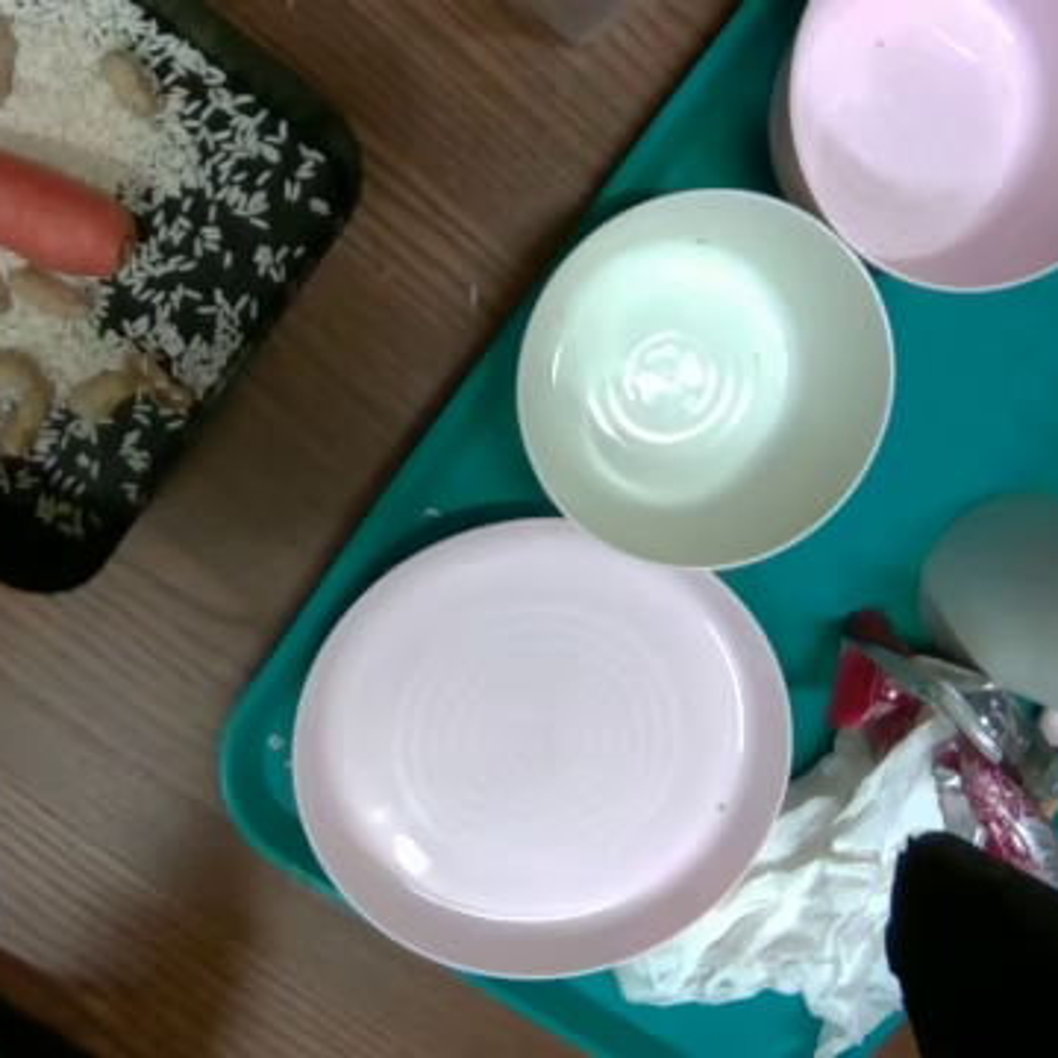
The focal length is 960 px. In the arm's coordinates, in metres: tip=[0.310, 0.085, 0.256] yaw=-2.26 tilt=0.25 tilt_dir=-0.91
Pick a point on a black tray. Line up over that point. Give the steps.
Black tray: pixel (265, 260)
Going straight down, the gripper lands at: (397, 480)
Error right in the picture ≈ -0.046 m
Error up in the picture ≈ 0.076 m
Picture right, in the arm's axes = (cos(yaw), sin(yaw)) = (cos(-2.26), sin(-2.26)) = (-0.636, -0.772)
Picture up, in the arm's axes = (-sin(yaw), cos(yaw)) = (0.772, -0.636)
Move = error right × picture right + error up × picture up = -0.046 × (-0.636, -0.772) + 0.076 × (0.772, -0.636) = (0.088, -0.013) m
Goal = tip + move = (0.310, 0.085) + (0.088, -0.013) = (0.398, 0.072) m
Distance to move = √(0.088² + (-0.013)²) = 0.089 m
Already lined up (within 0.02 m)? 0.089 ≥ 0.02, so no
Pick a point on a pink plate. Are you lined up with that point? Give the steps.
Pink plate: pixel (542, 742)
Going straight down, the gripper lands at: (397, 480)
Error right in the picture ≈ 0.057 m
Error up in the picture ≈ -0.104 m
Picture right, in the arm's axes = (cos(yaw), sin(yaw)) = (cos(-2.26), sin(-2.26)) = (-0.636, -0.772)
Picture up, in the arm's axes = (-sin(yaw), cos(yaw)) = (0.772, -0.636)
Move = error right × picture right + error up × picture up = 0.057 × (-0.636, -0.772) + (-0.104) × (0.772, -0.636) = (-0.117, 0.022) m
Goal = tip + move = (0.310, 0.085) + (-0.117, 0.022) = (0.193, 0.107) m
Distance to move = √((-0.117)² + 0.022²) = 0.119 m
Lined up (within 0.02 m)? 0.119 ≥ 0.02, so no
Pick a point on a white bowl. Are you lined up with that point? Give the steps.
White bowl: pixel (700, 377)
Going straight down, the gripper lands at: (397, 480)
Error right in the picture ≈ 0.106 m
Error up in the picture ≈ 0.038 m
Picture right, in the arm's axes = (cos(yaw), sin(yaw)) = (cos(-2.26), sin(-2.26)) = (-0.636, -0.772)
Picture up, in the arm's axes = (-sin(yaw), cos(yaw)) = (0.772, -0.636)
Move = error right × picture right + error up × picture up = 0.106 × (-0.636, -0.772) + 0.038 × (0.772, -0.636) = (-0.038, -0.106) m
Goal = tip + move = (0.310, 0.085) + (-0.038, -0.106) = (0.272, -0.021) m
Distance to move = √((-0.038)² + (-0.106)²) = 0.113 m
Lined up (within 0.02 m)? 0.113 ≥ 0.02, so no
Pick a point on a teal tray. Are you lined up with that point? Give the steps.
Teal tray: pixel (286, 700)
Going straight down, the gripper lands at: (397, 480)
Error right in the picture ≈ -0.042 m
Error up in the picture ≈ -0.085 m
Picture right, in the arm's axes = (cos(yaw), sin(yaw)) = (cos(-2.26), sin(-2.26)) = (-0.636, -0.772)
Picture up, in the arm's axes = (-sin(yaw), cos(yaw)) = (0.772, -0.636)
Move = error right × picture right + error up × picture up = -0.042 × (-0.636, -0.772) + (-0.085) × (0.772, -0.636) = (-0.039, 0.086) m
Goal = tip + move = (0.310, 0.085) + (-0.039, 0.086) = (0.271, 0.171) m
Distance to move = √((-0.039)² + 0.086²) = 0.094 m
Lined up (within 0.02 m)? 0.094 ≥ 0.02, so no
